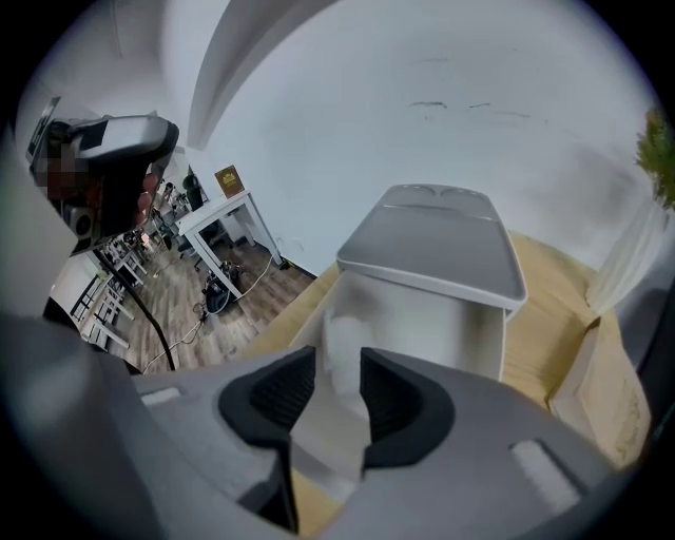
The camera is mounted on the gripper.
Taking the surface at 354,292 as the reference, how far behind it is the surface at 364,222 in depth?
A: 1.7cm
B: 5.1cm
C: 8.7cm
D: 2.9cm
=> B
Given the surface at 313,270 and the surface at 286,320, return the one farther from the camera.
A: the surface at 286,320
B: the surface at 313,270
=> B
Determine the distance from the surface at 354,292 to the surface at 313,270.
A: 100.8cm
B: 167.9cm
=> A
I need to know which of the surface at 268,263 and the surface at 276,225 is farther from the camera.
A: the surface at 276,225
B: the surface at 268,263
=> B
Is the camera more than 38cm away from the surface at 432,233?
A: Yes
B: No
=> B
